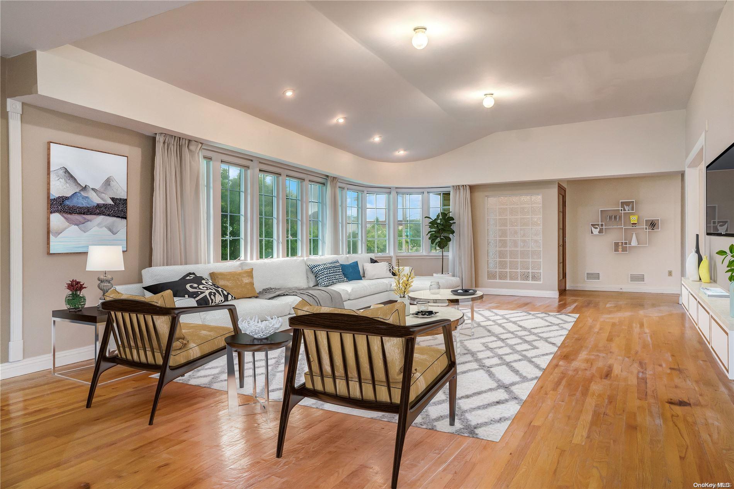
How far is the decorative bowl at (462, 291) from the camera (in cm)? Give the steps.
Edges: (450, 291), (477, 291)
Physical size ≈ 32.3 cm
Apparent size = 477 - 450 = 27 px
Focal length ≈ 430 px
Distance from the camera = focal length · physical size / apparent size = 430 · 32.3 / 27 = 514.4 cm
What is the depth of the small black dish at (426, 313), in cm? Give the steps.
Edges: (410, 314), (437, 313)
Physical size ≈ 25.5 cm
Apparent size = √((437 - 410)² + (314 - 313)²) = 27 px
Distance from the camera = focal length · physical size / apparent size = 430 · 25.5 / 27 = 406.1 cm
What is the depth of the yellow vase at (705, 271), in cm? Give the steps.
Edges: (703, 256), (706, 283)
Physical size ≈ 29.2 cm
Apparent size = √((706 - 703)² + (283 - 256)²) = 27 px
Distance from the camera = focal length · physical size / apparent size = 430 · 29.2 / 27 = 465.0 cm
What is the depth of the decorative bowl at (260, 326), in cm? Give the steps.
Edges: (238, 323), (282, 324)
Physical size ≈ 27.1 cm
Apparent size = √((282 - 238)² + (324 - 323)²) = 44 px
Distance from the camera = focal length · physical size / apparent size = 430 · 27.1 / 44 = 264.8 cm
